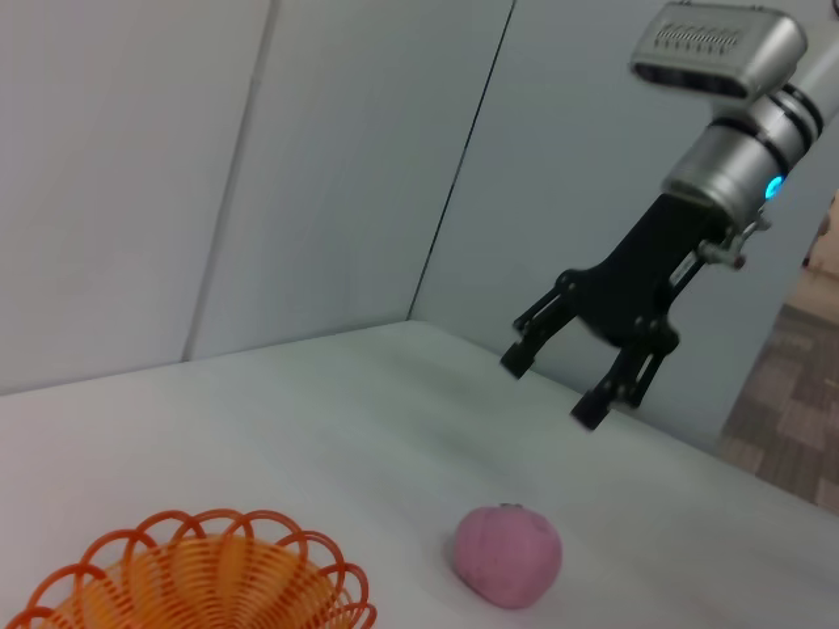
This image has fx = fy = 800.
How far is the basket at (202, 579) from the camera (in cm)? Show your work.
Actual size ≈ 13.3 cm
Edge pixels: (60, 569), (361, 569)
Size in pixels = 361 - 60 = 301 px
Distance from the camera = focal length * actual size / size in pixels = 800 * 13.3 / 301 = 35.3 cm
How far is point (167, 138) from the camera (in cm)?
56.0
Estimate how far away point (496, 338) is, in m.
0.981
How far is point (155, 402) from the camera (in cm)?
59.5
